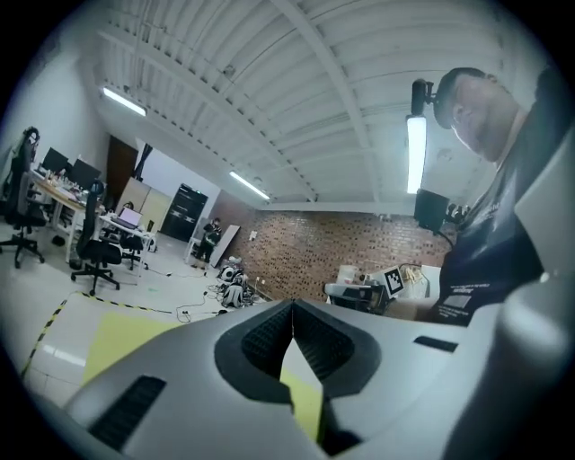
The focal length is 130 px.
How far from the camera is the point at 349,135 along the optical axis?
1.583m

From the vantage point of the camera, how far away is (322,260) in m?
2.754

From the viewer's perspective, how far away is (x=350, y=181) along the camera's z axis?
249.8cm

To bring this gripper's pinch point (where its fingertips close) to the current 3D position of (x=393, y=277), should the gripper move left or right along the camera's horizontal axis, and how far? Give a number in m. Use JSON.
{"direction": "right", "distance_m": 0.230}

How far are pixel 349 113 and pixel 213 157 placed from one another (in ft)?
10.455

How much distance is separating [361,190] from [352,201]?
33.6 cm

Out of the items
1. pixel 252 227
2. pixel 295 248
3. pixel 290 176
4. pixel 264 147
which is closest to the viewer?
pixel 264 147

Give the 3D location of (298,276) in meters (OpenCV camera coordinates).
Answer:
(0.178, 1.013, 2.952)

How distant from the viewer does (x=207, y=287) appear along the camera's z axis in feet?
8.266

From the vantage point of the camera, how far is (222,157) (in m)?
2.993

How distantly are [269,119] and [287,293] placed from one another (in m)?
3.368

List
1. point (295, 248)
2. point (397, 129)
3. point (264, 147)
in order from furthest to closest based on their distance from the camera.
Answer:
point (295, 248)
point (264, 147)
point (397, 129)

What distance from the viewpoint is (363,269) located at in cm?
221.5

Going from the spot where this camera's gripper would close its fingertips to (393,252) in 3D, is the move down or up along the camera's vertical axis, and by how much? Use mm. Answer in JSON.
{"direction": "down", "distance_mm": 321}

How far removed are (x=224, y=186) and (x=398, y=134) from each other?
4257mm

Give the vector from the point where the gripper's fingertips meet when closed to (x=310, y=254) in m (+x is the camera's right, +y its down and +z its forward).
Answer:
(0.430, 0.473, 2.870)

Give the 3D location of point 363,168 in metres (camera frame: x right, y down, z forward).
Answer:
(1.251, -1.083, 2.061)

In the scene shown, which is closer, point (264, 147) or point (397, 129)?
point (397, 129)

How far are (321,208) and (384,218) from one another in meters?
1.451

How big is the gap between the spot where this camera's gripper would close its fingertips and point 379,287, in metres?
0.245

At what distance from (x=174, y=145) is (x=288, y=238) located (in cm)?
381.0

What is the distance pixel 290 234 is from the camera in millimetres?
3539

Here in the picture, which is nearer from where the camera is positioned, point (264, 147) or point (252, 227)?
point (264, 147)

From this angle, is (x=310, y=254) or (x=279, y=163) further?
(x=310, y=254)

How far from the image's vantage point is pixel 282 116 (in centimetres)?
159.9

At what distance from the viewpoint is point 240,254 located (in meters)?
4.494

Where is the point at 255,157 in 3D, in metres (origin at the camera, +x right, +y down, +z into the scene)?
(-0.768, -1.609, 2.711)
